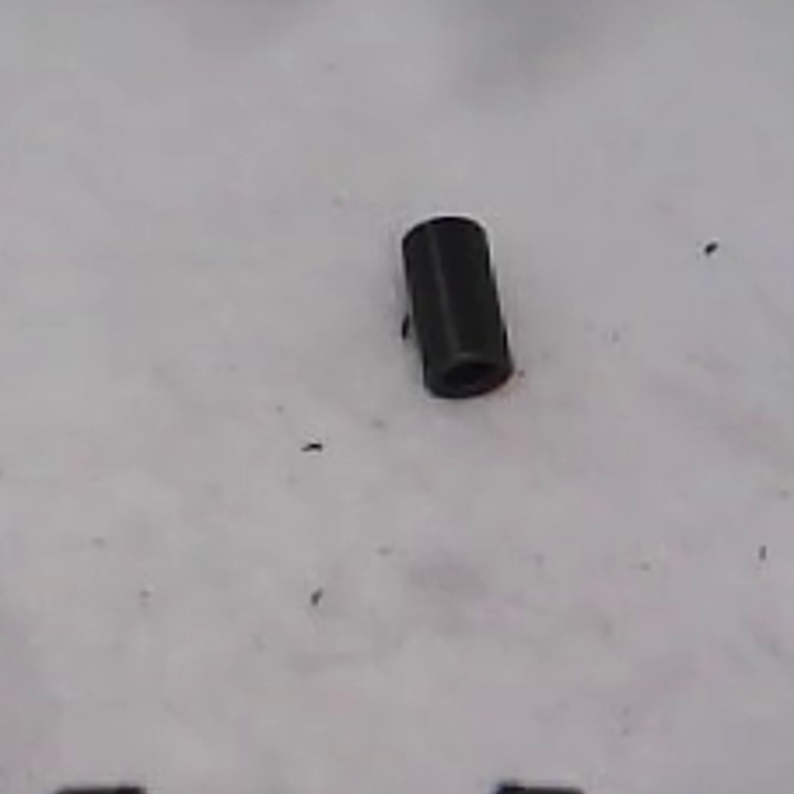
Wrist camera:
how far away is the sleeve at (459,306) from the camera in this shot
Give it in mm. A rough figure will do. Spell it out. Three hundred thirty-nine millimetres
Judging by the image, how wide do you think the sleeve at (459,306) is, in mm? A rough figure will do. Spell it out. Nineteen millimetres
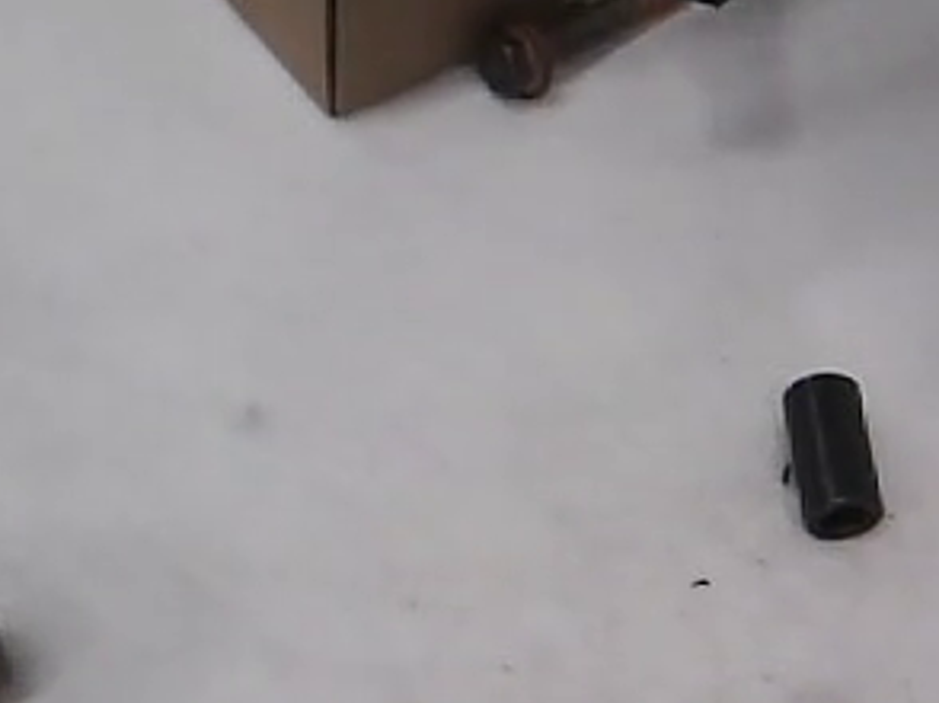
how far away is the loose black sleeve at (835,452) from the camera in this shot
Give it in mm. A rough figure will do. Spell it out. Three hundred forty millimetres
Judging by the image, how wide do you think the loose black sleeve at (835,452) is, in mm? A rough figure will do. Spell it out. Eighteen millimetres
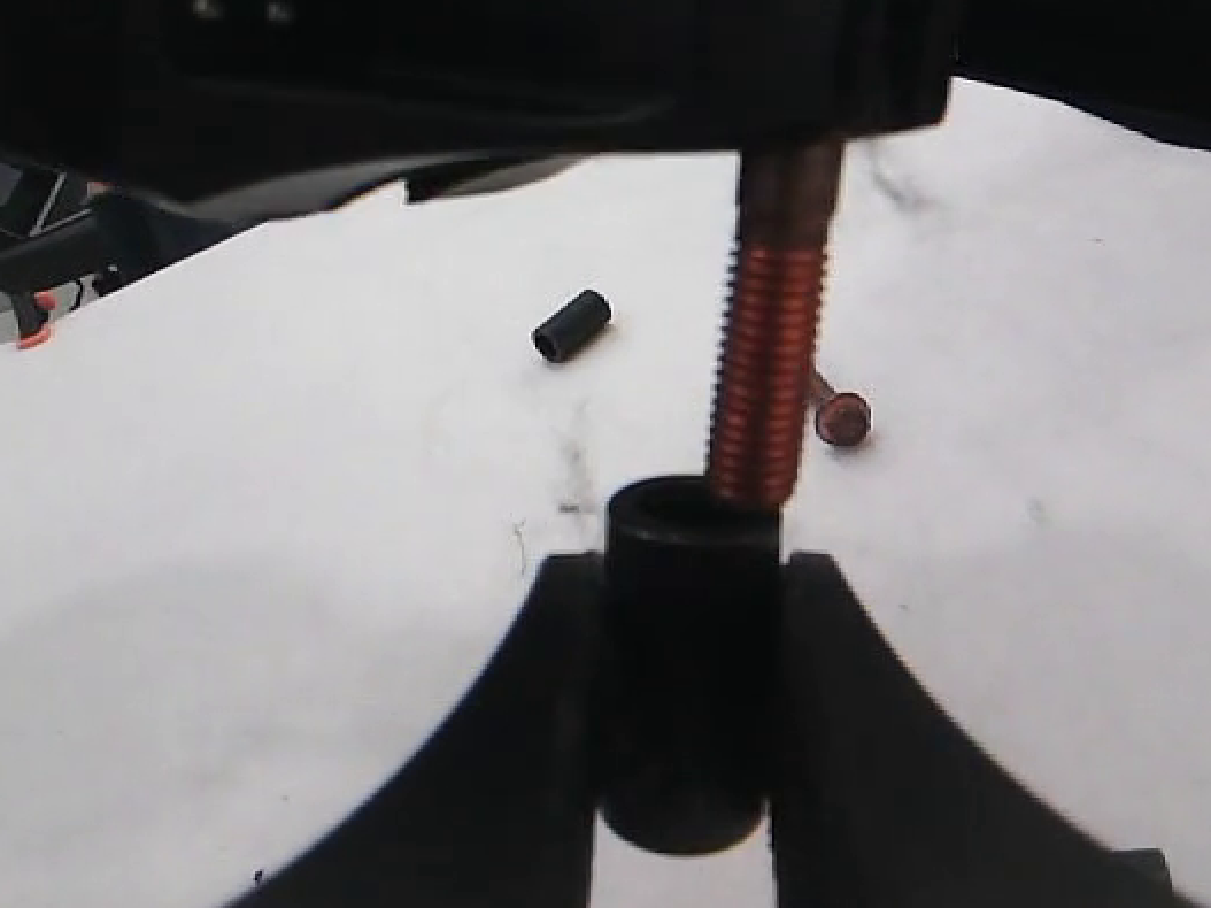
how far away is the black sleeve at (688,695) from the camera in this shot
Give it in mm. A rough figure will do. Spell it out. One hundred five millimetres
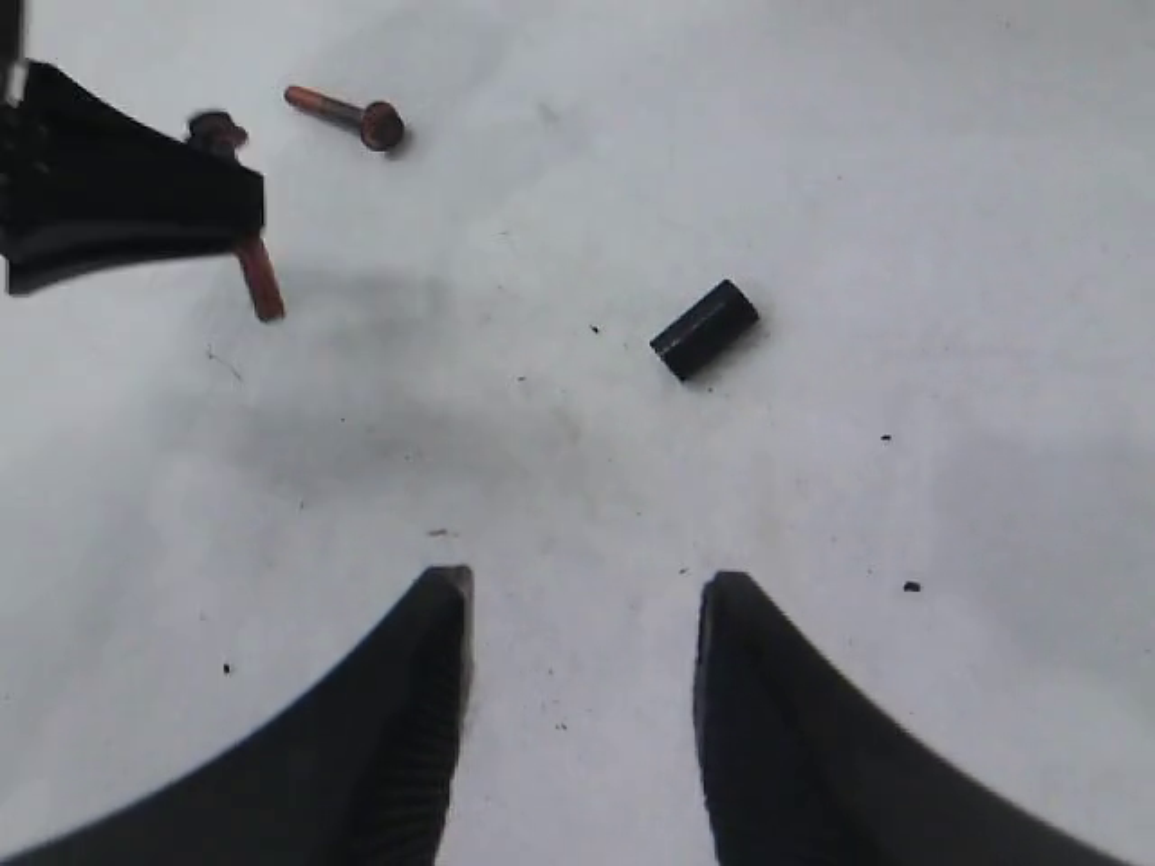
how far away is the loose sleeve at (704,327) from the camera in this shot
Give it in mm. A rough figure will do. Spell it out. Two hundred eighty millimetres
